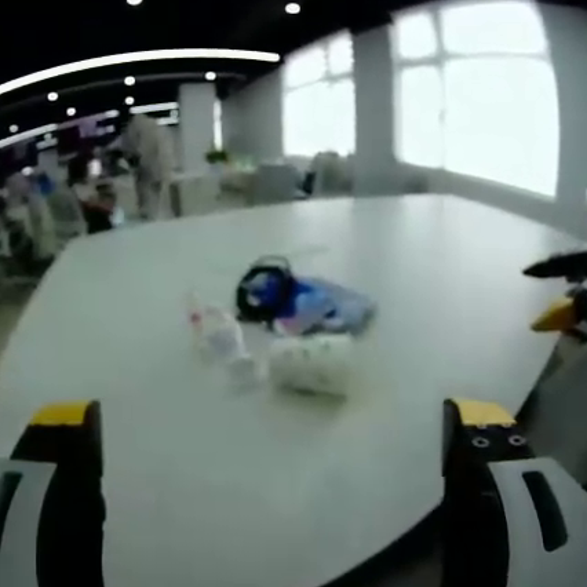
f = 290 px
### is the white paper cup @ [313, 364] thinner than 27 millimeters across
no

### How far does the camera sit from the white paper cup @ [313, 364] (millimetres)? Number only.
283

